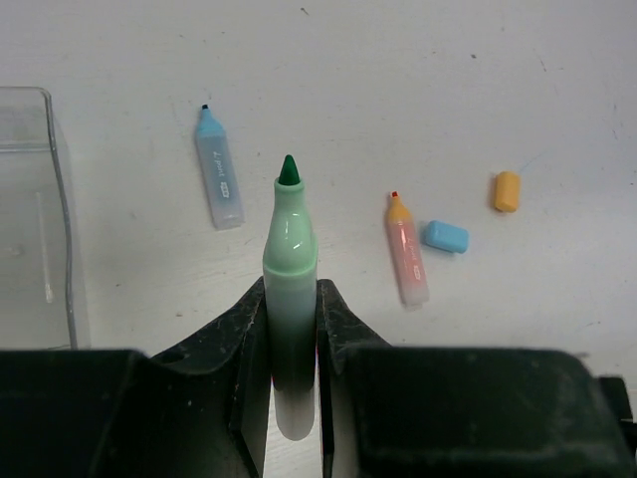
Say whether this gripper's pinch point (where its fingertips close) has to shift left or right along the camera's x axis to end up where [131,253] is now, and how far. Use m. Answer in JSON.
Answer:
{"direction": "left", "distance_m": 0.125}

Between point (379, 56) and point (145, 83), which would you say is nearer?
point (145, 83)

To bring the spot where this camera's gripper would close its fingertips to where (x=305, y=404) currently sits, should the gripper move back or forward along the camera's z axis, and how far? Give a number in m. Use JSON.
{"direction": "back", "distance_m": 0.099}

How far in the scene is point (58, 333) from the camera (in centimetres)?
25.8

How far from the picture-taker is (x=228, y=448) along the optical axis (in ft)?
0.20

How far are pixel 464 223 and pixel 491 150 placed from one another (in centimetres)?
9.8

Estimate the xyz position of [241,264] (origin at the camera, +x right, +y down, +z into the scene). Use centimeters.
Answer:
(-5.5, 1.7, 30.8)

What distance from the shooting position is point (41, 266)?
0.26m

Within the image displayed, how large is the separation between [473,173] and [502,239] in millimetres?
75

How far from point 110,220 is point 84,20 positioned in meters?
0.17

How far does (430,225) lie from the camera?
362 mm

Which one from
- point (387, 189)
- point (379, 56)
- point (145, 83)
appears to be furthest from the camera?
point (379, 56)

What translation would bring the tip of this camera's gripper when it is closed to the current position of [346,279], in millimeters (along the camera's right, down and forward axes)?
(36, 15, 186)

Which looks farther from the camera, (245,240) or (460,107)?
(460,107)

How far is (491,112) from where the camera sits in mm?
437

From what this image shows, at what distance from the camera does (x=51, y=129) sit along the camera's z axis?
237 mm

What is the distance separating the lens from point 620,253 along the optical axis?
0.46 m

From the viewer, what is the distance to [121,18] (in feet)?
1.05

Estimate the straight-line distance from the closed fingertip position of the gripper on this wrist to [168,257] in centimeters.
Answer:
17.4

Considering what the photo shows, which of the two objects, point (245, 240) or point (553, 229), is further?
point (553, 229)

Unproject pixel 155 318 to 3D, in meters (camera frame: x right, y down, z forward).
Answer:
(-0.111, 0.054, 0.280)

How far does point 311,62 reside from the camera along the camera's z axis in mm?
371

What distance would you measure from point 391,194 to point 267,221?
4.88 inches

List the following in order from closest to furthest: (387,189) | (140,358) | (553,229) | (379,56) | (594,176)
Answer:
(140,358), (387,189), (379,56), (553,229), (594,176)

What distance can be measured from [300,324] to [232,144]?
25.0 centimetres

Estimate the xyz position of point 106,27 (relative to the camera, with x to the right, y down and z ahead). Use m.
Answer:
(-0.166, -0.174, 0.313)

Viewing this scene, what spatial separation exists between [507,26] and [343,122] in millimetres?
286
